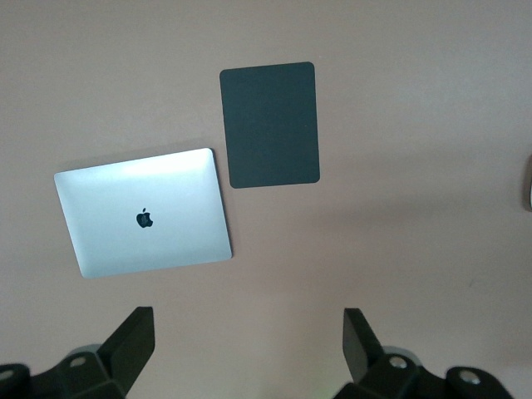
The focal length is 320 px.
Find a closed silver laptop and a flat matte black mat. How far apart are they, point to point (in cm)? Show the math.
Closed silver laptop: pixel (143, 213), depth: about 60.3 cm
Flat matte black mat: pixel (270, 125), depth: about 57.2 cm
Offset in the image plane: about 28.6 cm
Depth offset = 60.3 - 57.2 = 3.1 cm
Total distance = sqrt(offset in the image plane^2 + depth offset^2) = sqrt(28.6^2 + 3.1^2) = 28.8 cm
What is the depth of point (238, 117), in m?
0.57
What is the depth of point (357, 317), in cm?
13.8
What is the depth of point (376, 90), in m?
0.56
